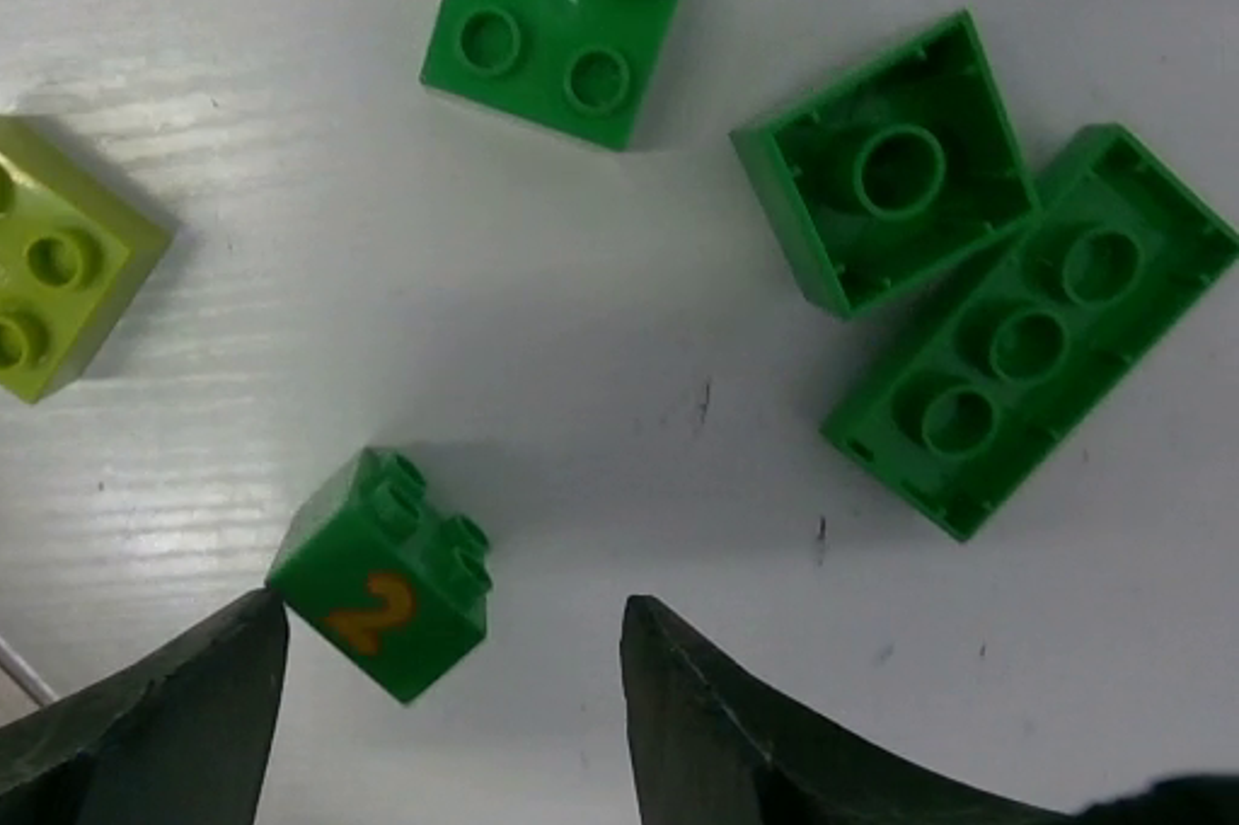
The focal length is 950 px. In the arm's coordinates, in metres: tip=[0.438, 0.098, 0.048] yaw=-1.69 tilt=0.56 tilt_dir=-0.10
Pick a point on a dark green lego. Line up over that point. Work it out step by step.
Dark green lego: pixel (557, 6)
Going straight down, the gripper lands at: (451, 606)
Offset right in the picture: about 0.016 m
Offset up in the picture: about 0.087 m
Picture right, in the arm's axes = (cos(yaw), sin(yaw)) = (cos(-1.69), sin(-1.69)) = (-0.119, -0.993)
Picture up, in the arm's axes = (-sin(yaw), cos(yaw)) = (0.993, -0.119)
Move = offset right * picture right + offset up * picture up = 0.016 * (-0.119, -0.993) + 0.087 * (0.993, -0.119) = (0.084, -0.026) m
Goal = tip + move = (0.438, 0.098) + (0.084, -0.026) = (0.522, 0.072) m
Distance to move = sqrt(0.084^2 + (-0.026)^2) = 0.088 m
Lined up already (within 0.02 m)? 0.088 >= 0.02, so no
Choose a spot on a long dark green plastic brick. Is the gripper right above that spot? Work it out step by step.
Long dark green plastic brick: pixel (1036, 330)
Going straight down, the gripper lands at: (451, 606)
Offset right in the picture: about 0.098 m
Offset up in the picture: about 0.041 m
Picture right, in the arm's axes = (cos(yaw), sin(yaw)) = (cos(-1.69), sin(-1.69)) = (-0.119, -0.993)
Picture up, in the arm's axes = (-sin(yaw), cos(yaw)) = (0.993, -0.119)
Move = offset right * picture right + offset up * picture up = 0.098 * (-0.119, -0.993) + 0.041 * (0.993, -0.119) = (0.029, -0.102) m
Goal = tip + move = (0.438, 0.098) + (0.029, -0.102) = (0.467, -0.004) m
Distance to move = sqrt(0.029^2 + (-0.102)^2) = 0.106 m
Lined up (within 0.02 m)? 0.106 >= 0.02, so no
